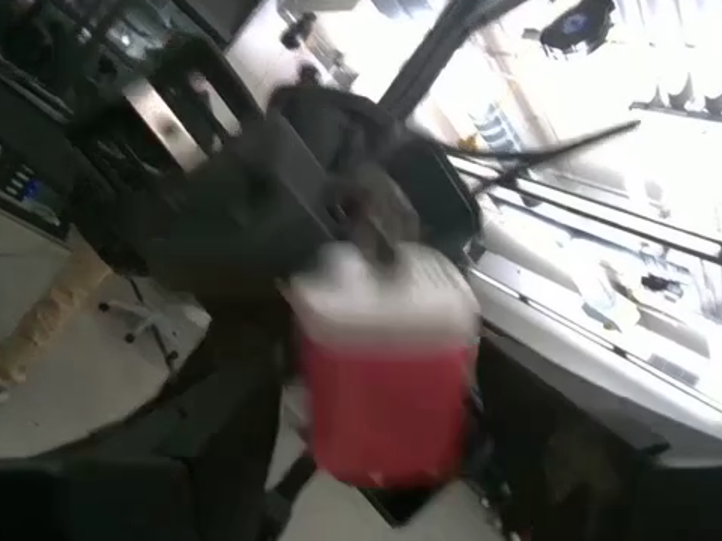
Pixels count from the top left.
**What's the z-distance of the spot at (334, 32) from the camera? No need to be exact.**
about 413 centimetres

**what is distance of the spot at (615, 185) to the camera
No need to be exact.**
about 372 centimetres

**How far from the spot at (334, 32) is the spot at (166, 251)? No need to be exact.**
about 449 centimetres

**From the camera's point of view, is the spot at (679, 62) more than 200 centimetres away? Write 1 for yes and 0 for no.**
1

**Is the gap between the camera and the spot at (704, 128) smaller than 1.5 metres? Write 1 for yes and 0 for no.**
0

